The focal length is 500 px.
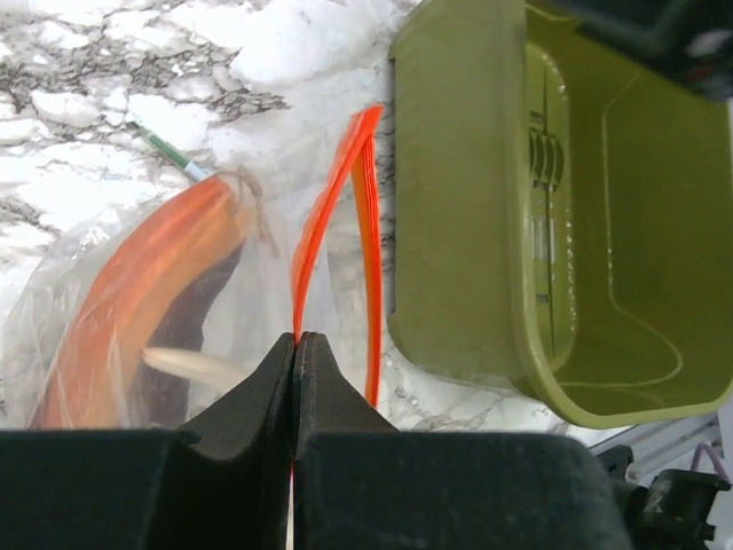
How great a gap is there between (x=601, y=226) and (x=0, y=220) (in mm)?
533

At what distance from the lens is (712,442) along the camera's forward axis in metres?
0.736

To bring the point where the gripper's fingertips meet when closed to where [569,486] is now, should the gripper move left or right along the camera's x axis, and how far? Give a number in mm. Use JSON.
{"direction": "right", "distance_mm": 33}

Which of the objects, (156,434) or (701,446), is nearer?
(156,434)

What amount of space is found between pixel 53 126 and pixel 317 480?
13.96 inches

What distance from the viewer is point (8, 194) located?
0.286 metres

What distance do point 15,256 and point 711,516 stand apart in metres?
0.565

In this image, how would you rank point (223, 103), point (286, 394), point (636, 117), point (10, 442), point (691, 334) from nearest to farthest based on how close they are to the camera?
point (10, 442)
point (286, 394)
point (223, 103)
point (691, 334)
point (636, 117)

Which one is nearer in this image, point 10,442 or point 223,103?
point 10,442

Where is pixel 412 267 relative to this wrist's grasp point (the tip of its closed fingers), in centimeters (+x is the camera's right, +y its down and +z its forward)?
(5.6, -2.6, 25.4)

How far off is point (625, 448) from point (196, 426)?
668 mm

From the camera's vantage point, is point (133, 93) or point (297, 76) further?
point (297, 76)

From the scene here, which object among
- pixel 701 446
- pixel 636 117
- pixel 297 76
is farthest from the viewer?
pixel 701 446

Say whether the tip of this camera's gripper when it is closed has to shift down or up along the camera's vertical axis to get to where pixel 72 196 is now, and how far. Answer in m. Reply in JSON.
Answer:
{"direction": "up", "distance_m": 0.071}

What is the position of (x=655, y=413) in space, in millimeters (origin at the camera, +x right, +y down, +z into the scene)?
(198, 95, 355)

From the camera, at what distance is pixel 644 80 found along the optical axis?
517 mm

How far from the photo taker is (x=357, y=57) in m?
0.447

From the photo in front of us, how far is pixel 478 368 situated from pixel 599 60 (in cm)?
37.5

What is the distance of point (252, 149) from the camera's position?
38.2 centimetres

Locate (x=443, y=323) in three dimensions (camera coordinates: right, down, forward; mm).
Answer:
(55, 36, 367)

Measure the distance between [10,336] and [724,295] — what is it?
54.7 cm

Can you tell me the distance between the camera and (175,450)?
0.122 ft

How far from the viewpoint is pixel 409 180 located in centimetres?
40.5

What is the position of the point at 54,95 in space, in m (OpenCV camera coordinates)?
(-0.203, -0.117, 0.305)

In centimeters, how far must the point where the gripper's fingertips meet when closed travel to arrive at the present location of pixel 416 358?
28.0

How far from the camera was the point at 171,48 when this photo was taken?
0.352 metres

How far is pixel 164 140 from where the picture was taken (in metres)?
0.343
